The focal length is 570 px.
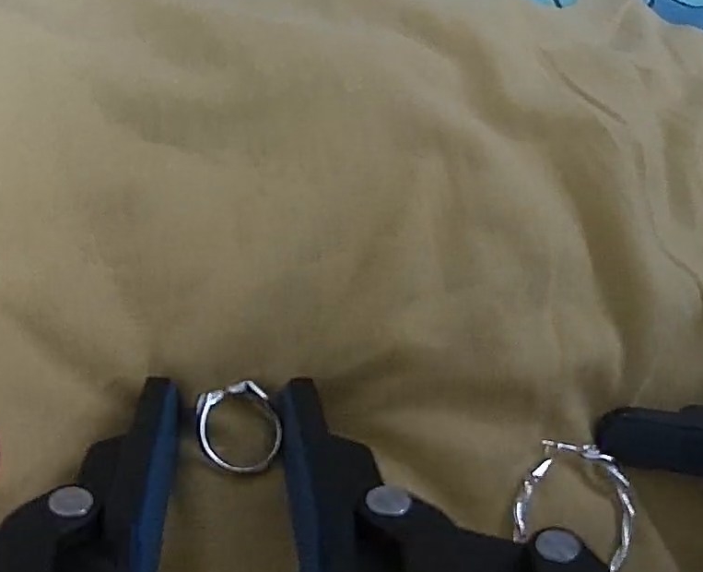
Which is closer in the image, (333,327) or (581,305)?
(333,327)

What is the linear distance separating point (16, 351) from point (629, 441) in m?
0.138

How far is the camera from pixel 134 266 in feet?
0.353

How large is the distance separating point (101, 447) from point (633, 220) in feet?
0.527

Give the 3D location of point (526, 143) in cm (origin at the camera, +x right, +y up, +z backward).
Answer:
(5.4, 4.2, -16.3)

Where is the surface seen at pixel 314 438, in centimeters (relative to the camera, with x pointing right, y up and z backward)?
(-0.6, -2.7, -9.7)

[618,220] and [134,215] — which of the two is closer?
[134,215]

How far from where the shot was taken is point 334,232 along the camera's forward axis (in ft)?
0.415

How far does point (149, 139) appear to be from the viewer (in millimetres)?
123

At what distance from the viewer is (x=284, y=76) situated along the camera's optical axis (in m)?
0.146

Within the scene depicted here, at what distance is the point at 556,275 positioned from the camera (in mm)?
142

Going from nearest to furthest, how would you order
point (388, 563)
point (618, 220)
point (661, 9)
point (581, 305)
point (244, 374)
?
point (388, 563), point (244, 374), point (581, 305), point (618, 220), point (661, 9)

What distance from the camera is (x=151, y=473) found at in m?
0.082

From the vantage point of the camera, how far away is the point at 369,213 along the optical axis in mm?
132

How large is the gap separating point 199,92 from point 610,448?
13.6cm

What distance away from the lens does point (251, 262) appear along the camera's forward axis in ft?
0.383

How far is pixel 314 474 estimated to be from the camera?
8.9cm

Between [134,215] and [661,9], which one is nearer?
[134,215]

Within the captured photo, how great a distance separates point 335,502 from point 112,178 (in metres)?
0.083

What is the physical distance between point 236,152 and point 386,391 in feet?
0.211

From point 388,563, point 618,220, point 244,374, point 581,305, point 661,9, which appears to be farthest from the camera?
point 661,9

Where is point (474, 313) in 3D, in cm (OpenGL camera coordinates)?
(2.8, -0.6, -12.8)

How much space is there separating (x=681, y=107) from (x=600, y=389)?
6.38 inches
